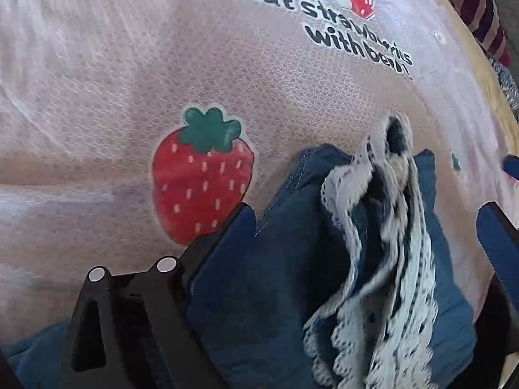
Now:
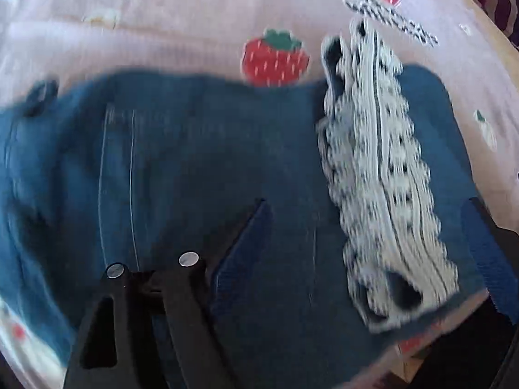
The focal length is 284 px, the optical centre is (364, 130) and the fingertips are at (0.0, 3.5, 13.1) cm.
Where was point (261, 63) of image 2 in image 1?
[182, 191]
